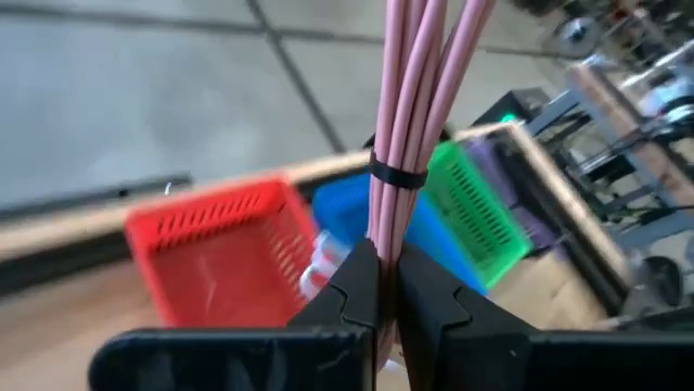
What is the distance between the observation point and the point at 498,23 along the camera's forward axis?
414.0 centimetres

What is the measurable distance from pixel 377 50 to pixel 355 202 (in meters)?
2.435

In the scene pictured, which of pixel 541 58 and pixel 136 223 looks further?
pixel 541 58

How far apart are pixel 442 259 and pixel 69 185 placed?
3.916ft

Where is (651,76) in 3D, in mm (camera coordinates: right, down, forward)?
(1396, -567, 1607)

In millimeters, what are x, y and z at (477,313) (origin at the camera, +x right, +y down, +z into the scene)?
(23, 20, 62)

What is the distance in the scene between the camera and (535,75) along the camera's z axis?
3923 mm

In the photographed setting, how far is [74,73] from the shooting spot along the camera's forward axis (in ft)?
4.146

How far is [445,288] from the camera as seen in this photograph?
71mm

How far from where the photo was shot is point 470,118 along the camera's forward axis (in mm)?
2541

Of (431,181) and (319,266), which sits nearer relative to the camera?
(319,266)

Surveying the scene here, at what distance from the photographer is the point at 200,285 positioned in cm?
25.2

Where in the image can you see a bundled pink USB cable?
(418, 99)

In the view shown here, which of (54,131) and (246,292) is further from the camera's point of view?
(54,131)

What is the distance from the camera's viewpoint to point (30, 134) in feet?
3.559

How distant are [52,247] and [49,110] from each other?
127.8 cm

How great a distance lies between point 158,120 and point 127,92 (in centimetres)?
15.9

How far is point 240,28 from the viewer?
186.7 cm
